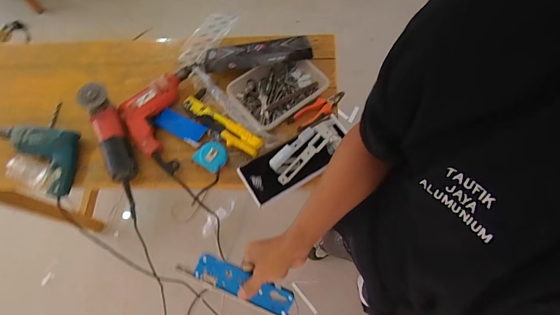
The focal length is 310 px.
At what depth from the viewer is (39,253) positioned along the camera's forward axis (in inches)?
54.32

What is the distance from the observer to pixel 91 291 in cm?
131.1

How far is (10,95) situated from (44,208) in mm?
402

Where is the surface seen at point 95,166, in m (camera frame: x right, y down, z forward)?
(-0.462, 0.023, 0.778)

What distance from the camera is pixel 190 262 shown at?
141.4cm

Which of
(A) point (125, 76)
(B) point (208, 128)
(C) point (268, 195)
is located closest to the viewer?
(C) point (268, 195)

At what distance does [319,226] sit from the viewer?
1.588 ft

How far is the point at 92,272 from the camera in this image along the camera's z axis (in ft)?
4.40

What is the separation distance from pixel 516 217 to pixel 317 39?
32.13 inches

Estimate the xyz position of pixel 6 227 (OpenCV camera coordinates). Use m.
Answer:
(-1.222, 0.314, 1.392)

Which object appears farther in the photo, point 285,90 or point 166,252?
point 166,252

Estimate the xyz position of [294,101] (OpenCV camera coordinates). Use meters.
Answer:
(0.039, -0.148, 0.814)

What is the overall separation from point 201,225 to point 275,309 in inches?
39.60

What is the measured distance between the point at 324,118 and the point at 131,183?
49.5 centimetres

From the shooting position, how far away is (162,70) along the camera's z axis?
90.8cm

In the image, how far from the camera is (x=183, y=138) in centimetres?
78.8

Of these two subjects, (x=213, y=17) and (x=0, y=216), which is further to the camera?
(x=0, y=216)

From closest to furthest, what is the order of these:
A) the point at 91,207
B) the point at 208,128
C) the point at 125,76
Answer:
the point at 208,128 < the point at 125,76 < the point at 91,207

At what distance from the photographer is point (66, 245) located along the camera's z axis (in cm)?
138.3

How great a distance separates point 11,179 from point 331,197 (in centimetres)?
79.9

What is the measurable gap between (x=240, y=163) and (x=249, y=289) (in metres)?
0.31

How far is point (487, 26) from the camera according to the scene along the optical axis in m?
0.24
